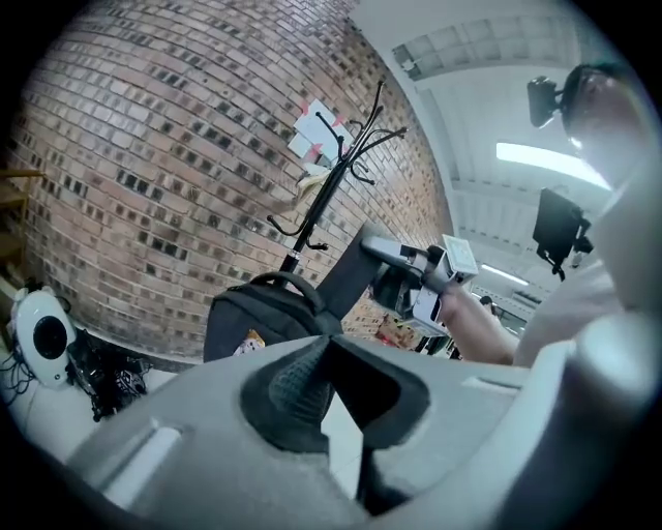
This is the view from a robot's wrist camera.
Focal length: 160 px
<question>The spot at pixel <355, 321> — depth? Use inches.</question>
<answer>55.2 in.</answer>
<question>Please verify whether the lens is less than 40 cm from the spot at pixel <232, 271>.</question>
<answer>no</answer>
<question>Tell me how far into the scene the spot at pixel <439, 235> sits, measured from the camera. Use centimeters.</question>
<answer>It's about 202.6 cm away.</answer>
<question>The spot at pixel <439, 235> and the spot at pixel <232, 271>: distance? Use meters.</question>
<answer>Just about 2.506 m.</answer>
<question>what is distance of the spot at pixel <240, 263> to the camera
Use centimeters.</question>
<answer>The camera is 66.0 cm from the spot at pixel <240, 263>.</answer>
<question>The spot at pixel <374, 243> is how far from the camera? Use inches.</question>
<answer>Roughly 9.2 in from the viewpoint.</answer>
